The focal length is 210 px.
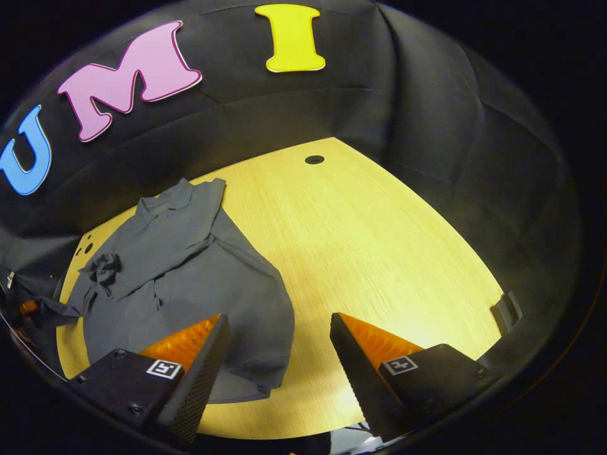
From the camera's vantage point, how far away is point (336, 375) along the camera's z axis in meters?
0.18

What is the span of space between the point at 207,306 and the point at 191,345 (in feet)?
0.67

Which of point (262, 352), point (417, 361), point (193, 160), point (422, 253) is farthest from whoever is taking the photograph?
point (193, 160)

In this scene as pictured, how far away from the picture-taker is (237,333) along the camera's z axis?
0.23 metres

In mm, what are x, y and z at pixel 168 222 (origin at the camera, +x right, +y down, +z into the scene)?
(-338, -16, 434)

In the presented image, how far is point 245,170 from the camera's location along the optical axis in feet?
1.84

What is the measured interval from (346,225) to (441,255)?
178mm

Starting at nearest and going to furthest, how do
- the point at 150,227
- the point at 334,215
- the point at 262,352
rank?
the point at 262,352, the point at 334,215, the point at 150,227

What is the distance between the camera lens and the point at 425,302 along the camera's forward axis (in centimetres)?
22.6

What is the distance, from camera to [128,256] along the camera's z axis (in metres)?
0.36

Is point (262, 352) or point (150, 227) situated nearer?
point (262, 352)

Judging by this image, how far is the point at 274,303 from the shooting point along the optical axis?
0.26 meters

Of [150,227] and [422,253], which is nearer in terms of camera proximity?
[422,253]

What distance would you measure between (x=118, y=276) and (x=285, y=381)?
44.1cm

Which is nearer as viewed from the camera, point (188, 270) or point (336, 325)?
point (336, 325)

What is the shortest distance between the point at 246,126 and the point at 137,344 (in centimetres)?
64.1

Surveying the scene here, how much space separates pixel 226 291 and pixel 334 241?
193 millimetres

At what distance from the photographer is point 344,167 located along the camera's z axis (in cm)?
49.4

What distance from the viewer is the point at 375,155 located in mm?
706

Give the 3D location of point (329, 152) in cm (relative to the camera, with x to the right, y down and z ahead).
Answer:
(8.2, -25.2, 57.1)

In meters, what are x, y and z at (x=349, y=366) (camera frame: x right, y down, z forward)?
(0.032, 0.093, 0.093)

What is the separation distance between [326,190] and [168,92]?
0.47 metres

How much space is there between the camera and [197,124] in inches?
16.41
